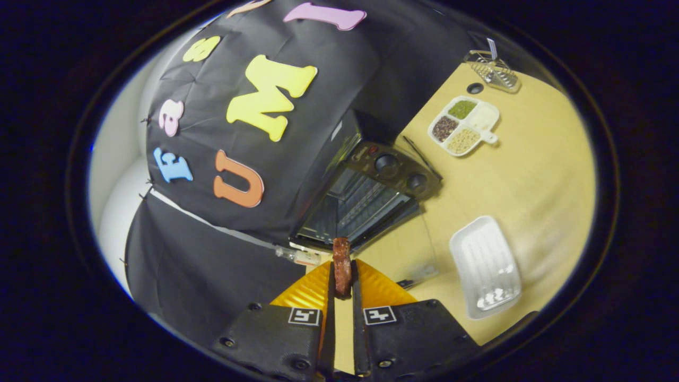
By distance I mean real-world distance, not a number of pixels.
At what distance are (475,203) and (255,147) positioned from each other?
726 mm

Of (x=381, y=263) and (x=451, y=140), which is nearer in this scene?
(x=451, y=140)

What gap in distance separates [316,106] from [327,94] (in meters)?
0.064

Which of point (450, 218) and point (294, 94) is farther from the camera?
point (294, 94)

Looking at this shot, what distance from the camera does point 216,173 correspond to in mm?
655

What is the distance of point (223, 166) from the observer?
2.088ft

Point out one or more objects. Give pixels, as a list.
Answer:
- pale wooden table (530, 175)
- wire rack (366, 203)
- small dark disc (475, 88)

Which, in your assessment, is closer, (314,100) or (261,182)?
(314,100)

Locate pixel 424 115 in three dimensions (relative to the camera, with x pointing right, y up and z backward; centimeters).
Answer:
(24.3, 27.0, -42.4)

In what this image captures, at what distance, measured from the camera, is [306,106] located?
51.0 centimetres

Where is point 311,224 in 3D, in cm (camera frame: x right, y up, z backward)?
(-8.6, -9.4, -43.6)

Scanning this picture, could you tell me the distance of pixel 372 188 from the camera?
0.458m

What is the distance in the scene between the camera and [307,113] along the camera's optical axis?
52.6 centimetres

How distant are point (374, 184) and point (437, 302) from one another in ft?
1.337

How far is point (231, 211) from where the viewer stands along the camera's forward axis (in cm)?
78.5

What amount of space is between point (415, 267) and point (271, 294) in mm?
833

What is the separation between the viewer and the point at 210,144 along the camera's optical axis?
0.565m

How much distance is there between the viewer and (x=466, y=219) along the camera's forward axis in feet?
0.765
